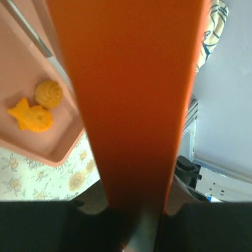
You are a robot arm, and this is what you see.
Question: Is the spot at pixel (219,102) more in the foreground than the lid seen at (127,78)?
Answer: No.

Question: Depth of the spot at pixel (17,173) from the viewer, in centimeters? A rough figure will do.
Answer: Approx. 34 cm.

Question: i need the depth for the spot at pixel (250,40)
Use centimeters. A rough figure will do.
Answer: Approx. 63 cm.

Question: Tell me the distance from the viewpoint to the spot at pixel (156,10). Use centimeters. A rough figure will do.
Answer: Approx. 3 cm.

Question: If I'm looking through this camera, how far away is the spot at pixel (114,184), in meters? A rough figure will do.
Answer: Approx. 0.06 m.

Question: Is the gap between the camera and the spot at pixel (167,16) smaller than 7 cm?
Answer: Yes.

